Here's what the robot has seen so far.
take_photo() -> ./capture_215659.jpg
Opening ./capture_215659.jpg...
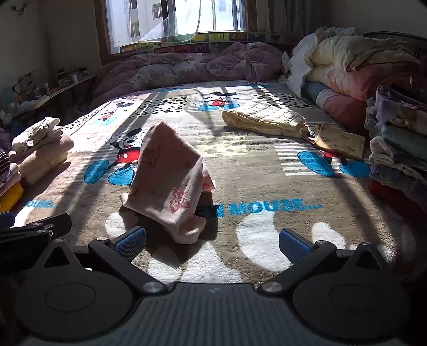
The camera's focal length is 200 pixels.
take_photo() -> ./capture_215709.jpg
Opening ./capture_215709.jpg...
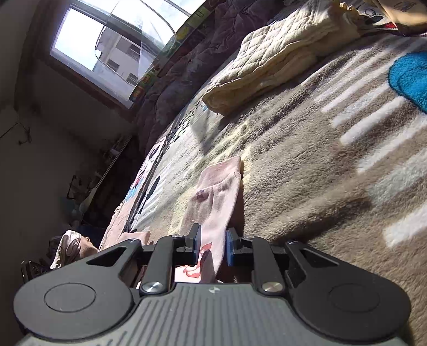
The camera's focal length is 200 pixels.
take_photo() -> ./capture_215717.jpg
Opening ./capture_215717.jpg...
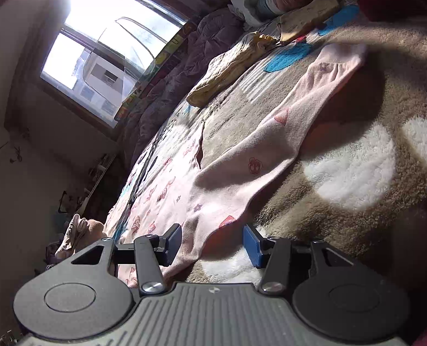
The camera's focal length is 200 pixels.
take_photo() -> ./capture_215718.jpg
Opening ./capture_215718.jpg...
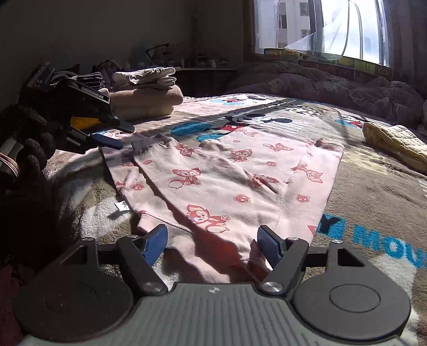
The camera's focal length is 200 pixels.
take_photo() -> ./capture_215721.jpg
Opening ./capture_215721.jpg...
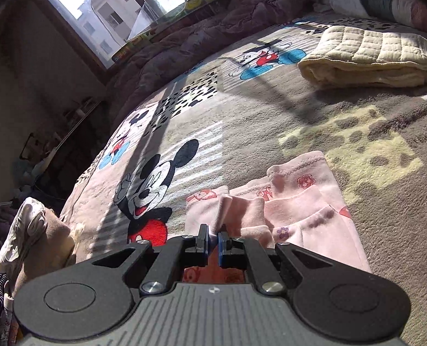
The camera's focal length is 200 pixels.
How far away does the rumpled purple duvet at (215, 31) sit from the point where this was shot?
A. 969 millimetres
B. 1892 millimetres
A

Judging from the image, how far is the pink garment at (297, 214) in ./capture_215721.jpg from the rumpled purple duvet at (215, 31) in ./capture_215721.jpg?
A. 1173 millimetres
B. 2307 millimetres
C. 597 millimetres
A

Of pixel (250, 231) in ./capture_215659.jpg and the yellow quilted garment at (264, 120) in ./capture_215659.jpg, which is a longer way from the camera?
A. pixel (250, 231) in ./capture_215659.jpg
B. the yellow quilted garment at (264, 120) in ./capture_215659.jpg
B

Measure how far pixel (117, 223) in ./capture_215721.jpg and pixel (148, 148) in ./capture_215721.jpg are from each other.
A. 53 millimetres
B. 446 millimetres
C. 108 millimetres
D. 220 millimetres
D

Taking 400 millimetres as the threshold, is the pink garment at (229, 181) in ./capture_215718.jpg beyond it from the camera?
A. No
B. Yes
A

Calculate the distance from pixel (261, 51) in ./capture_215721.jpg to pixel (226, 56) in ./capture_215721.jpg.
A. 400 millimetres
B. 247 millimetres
B

